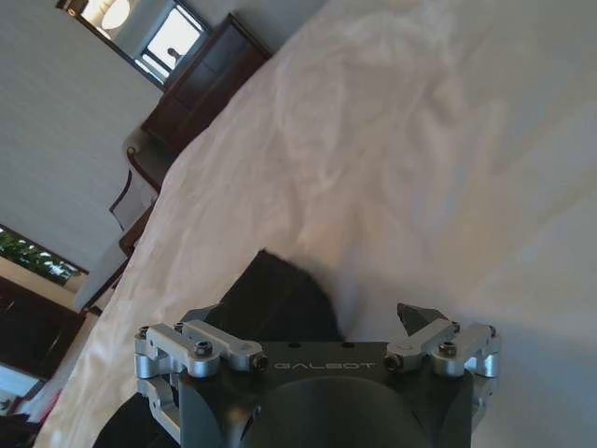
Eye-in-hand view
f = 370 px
Prompt: How far away does the spot at pixel (525, 397) sit from the point where this was shot? Answer in a sentence.
Response: The distance between the lens and the spot at pixel (525, 397) is 0.163 m.

Prompt: The spot at pixel (319, 147): less than 0.98 m from camera?
Response: Yes

Prompt: Depth of the spot at pixel (57, 217) from the viewer? Answer in a sentence.
Response: The camera is separated from the spot at pixel (57, 217) by 3.916 m.

Prompt: Which one is more distant from the lens: the spot at pixel (351, 110) or the spot at pixel (302, 52)? Answer in a sentence.
Response: In terms of distance to the camera, between the spot at pixel (351, 110) and the spot at pixel (302, 52) the larger belongs to the spot at pixel (302, 52).

Prompt: How far from the spot at pixel (137, 107) is the spot at pixel (302, 52)? Answer in a sentence.
Response: Going straight from the spot at pixel (302, 52) to the spot at pixel (137, 107) covers 3.012 m.

